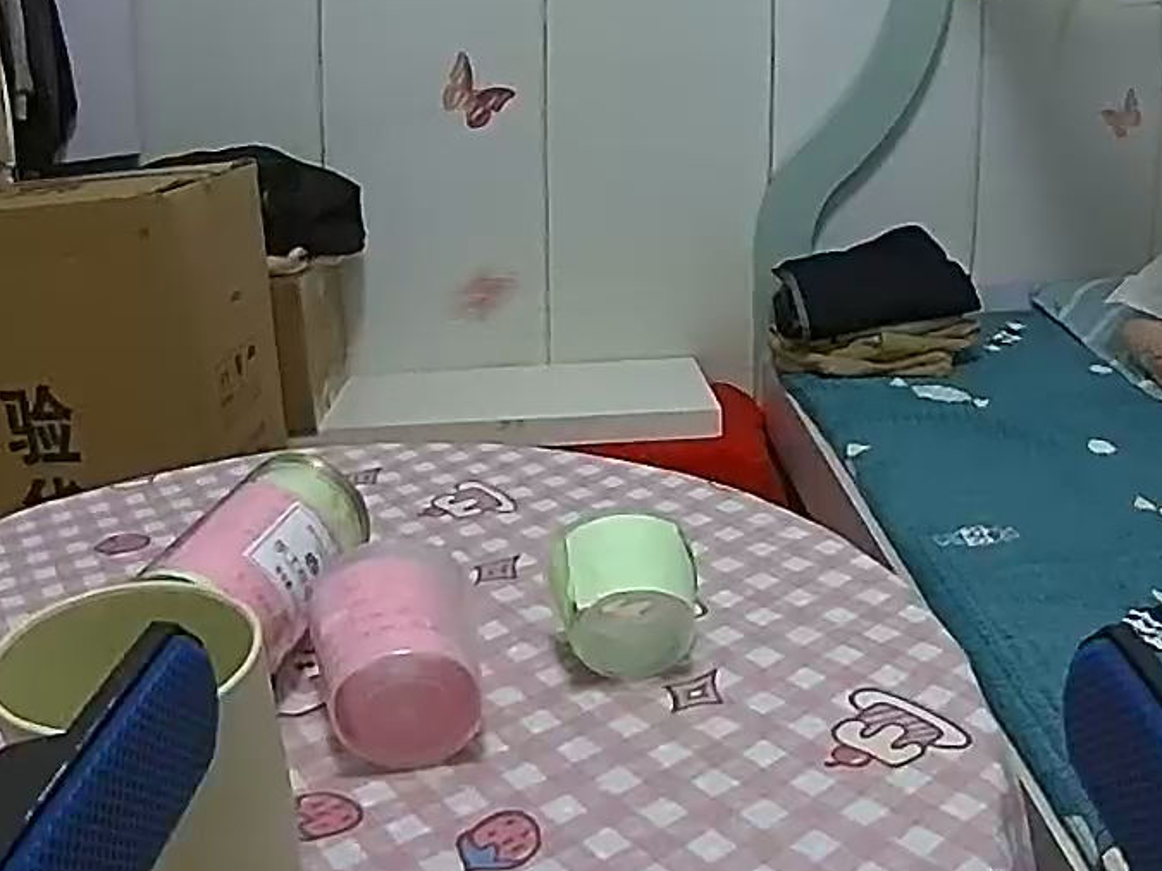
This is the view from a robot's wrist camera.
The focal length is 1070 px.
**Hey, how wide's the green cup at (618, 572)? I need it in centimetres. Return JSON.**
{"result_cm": 5.6}

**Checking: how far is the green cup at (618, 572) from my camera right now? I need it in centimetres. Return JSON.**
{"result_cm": 40.7}

